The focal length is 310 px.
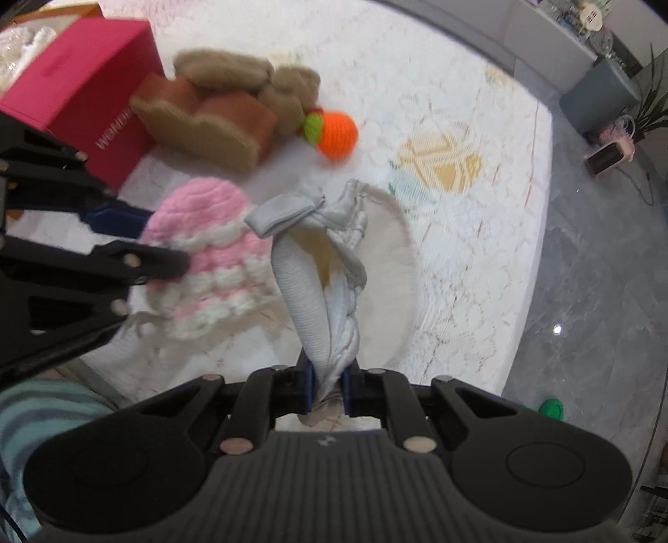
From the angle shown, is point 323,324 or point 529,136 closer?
point 323,324

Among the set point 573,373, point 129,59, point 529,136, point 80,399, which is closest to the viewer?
point 129,59

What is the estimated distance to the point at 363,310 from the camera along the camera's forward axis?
9.13 inches

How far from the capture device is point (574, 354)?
0.725 meters

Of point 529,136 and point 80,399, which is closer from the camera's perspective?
point 80,399

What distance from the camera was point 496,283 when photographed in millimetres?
260

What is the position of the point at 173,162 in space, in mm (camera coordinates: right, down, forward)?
(-137, -103, 232)

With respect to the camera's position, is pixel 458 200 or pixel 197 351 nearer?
pixel 197 351

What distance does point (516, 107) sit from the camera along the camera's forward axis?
1.046ft

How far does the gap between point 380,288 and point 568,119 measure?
1417 mm

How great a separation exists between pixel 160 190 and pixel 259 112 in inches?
4.27

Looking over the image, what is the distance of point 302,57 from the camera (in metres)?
0.277

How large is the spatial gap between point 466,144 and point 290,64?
0.673ft

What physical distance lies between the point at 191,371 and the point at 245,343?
4.8 centimetres

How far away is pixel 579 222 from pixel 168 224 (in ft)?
3.846

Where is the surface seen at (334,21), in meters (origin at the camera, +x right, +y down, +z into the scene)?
(0.003, -0.335, 0.301)

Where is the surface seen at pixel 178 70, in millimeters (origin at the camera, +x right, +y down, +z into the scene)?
(-116, -160, 177)

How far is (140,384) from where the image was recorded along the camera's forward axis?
0.199 m

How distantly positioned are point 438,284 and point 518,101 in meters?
0.315

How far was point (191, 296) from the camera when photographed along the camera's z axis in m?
0.173

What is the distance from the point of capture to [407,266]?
244 mm

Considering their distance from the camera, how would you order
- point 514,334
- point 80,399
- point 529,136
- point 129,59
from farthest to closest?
point 529,136, point 514,334, point 80,399, point 129,59

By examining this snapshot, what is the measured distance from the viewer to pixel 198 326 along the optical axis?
0.593 feet
